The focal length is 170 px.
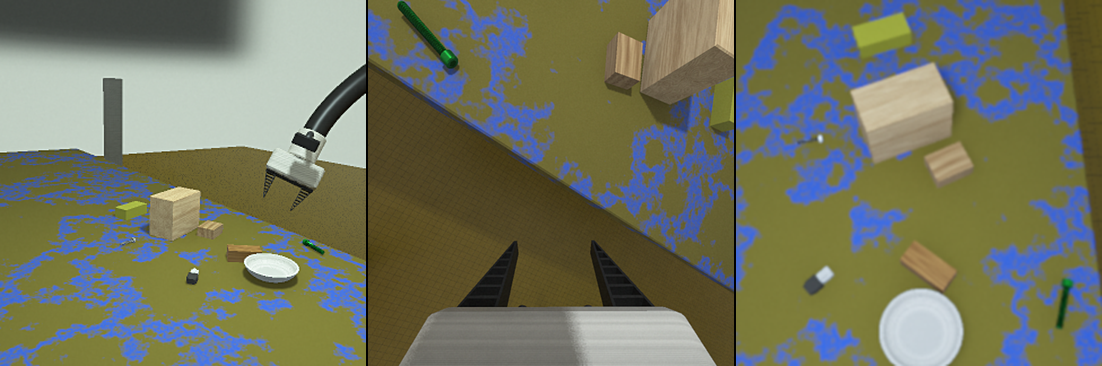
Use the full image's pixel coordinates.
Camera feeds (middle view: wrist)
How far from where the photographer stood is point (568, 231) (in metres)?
0.871

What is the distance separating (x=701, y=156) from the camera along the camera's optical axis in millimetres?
265

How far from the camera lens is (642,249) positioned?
1031mm

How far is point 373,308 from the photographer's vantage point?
620 millimetres

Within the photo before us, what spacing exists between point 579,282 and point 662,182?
838mm

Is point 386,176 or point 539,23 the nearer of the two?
point 539,23

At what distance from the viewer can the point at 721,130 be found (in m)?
0.278

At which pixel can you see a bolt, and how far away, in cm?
(428, 36), 13.9 cm

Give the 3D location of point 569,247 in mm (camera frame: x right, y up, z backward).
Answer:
(97, -338, -874)

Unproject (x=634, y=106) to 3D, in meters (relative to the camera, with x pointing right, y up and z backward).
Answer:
(0.109, 0.100, -0.221)

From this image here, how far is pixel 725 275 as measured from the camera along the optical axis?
28.5cm

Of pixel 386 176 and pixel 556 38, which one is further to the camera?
pixel 386 176

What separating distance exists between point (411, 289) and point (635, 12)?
1014 mm

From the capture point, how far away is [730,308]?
1321mm

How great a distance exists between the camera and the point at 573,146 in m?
0.193

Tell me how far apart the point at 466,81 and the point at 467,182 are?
2.079 feet

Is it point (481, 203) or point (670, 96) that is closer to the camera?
point (670, 96)

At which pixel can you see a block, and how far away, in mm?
(623, 61), 191 mm

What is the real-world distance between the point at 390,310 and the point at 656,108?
1033 mm
